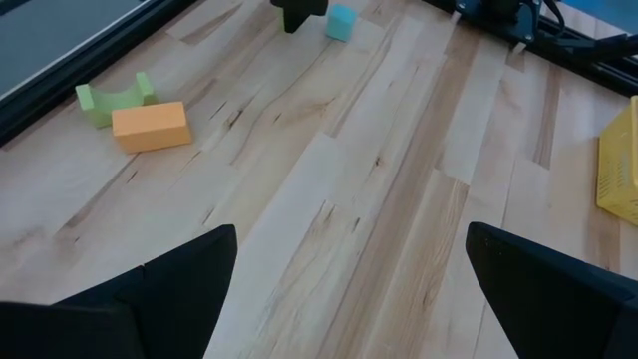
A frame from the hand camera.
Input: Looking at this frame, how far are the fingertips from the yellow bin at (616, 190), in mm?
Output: 393 mm
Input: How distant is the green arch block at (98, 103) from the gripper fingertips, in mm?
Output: 302 mm
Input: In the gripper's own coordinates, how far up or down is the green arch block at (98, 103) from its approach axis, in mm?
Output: 24 mm up
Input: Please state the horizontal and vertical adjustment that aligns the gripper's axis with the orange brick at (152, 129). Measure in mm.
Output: 163 mm to the left; 3 mm up
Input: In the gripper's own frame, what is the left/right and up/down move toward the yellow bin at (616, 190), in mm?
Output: 311 mm to the right; 72 mm down
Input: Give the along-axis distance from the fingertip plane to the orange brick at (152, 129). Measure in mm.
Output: 189 mm
